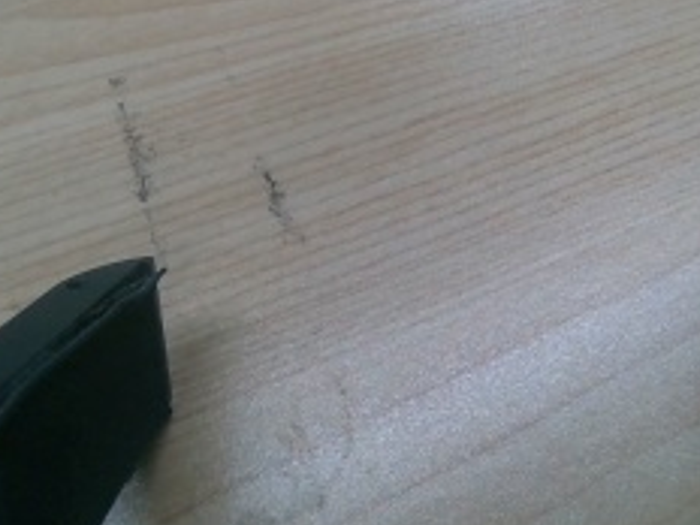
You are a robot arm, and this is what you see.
> For this image, determine the depth of the spot at pixel (496, 330).
101 mm.
> I'm wondering how far the spot at pixel (52, 303) is from the spot at pixel (496, 330).
62 mm.
> How far does the camera sit from the spot at pixel (514, 79)?
121 mm.
> Depth of the spot at pixel (155, 58) from the viewer?
130 mm.
> The spot at pixel (98, 466) or the spot at pixel (429, 303): which one is farther away from the camera?
The spot at pixel (429, 303).
> Estimate the distance from the camera to the spot at pixel (617, 22).
125 mm.
